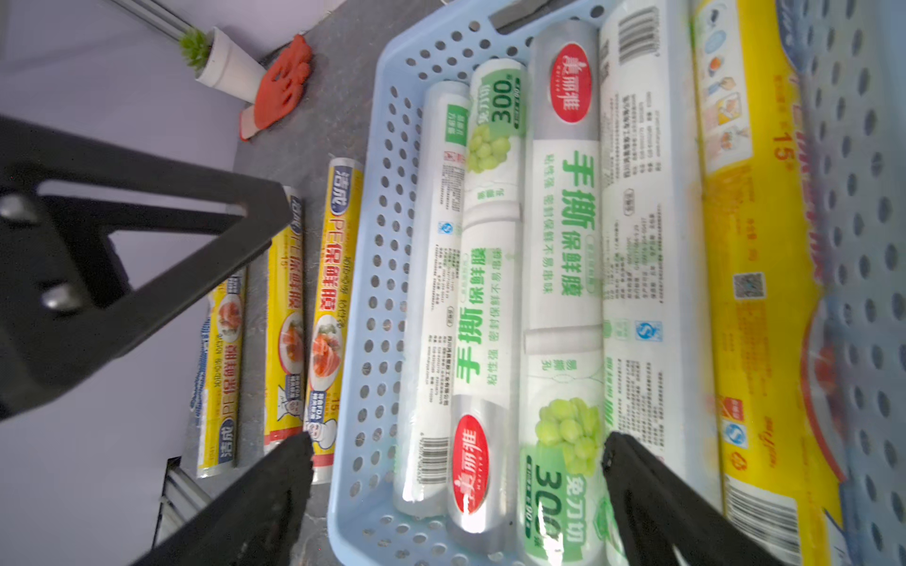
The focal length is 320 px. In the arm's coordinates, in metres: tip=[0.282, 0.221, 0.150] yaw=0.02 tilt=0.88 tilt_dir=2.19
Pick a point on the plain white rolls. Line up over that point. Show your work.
Plain white rolls: at (647, 195)
Where the gripper would land: (551, 413)
Offset right in the picture ≈ 0.054 m
Offset up in the picture ≈ 0.102 m
Picture right, in the arm's axes = (cos(yaw), sin(yaw)) = (cos(0.02), sin(0.02)) = (1.000, 0.020)
Picture up, in the arm's axes = (-sin(yaw), cos(yaw)) = (-0.020, 1.000)
Move = offset right × picture right + offset up × picture up = 0.054 × (1.000, 0.020) + 0.102 × (-0.020, 1.000) = (0.052, 0.103) m
New position = tip + move = (0.282, 0.221) + (0.052, 0.103) = (0.334, 0.324) m
Distance to move = √(0.052² + 0.103²) = 0.115 m
Lined up to begin with (within 0.02 m)? 0.115 ≥ 0.02, so no
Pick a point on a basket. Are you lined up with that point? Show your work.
Basket: at (383, 244)
Where the gripper would land: (551, 413)
Offset right in the picture ≈ -0.120 m
Offset up in the picture ≈ 0.104 m
Picture right, in the arm's axes = (cos(yaw), sin(yaw)) = (cos(0.02), sin(0.02)) = (1.000, 0.020)
Picture up, in the arm's axes = (-sin(yaw), cos(yaw)) = (-0.020, 1.000)
Move = offset right × picture right + offset up × picture up = -0.120 × (1.000, 0.020) + 0.104 × (-0.020, 1.000) = (-0.122, 0.102) m
New position = tip + move = (0.282, 0.221) + (-0.122, 0.102) = (0.160, 0.323) m
Distance to move = √((-0.122)² + 0.102²) = 0.159 m
Lined up (within 0.02 m)? 0.159 ≥ 0.02, so no
